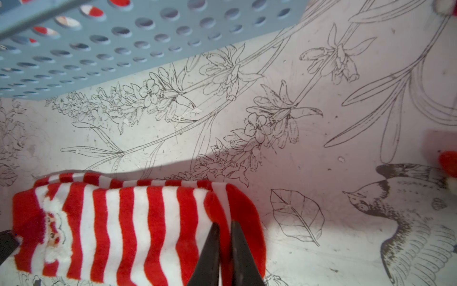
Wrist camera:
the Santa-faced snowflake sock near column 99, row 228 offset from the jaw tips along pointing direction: 0.04 meters
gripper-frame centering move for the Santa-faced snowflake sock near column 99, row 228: Left by 0.12 meters, down by 0.05 meters
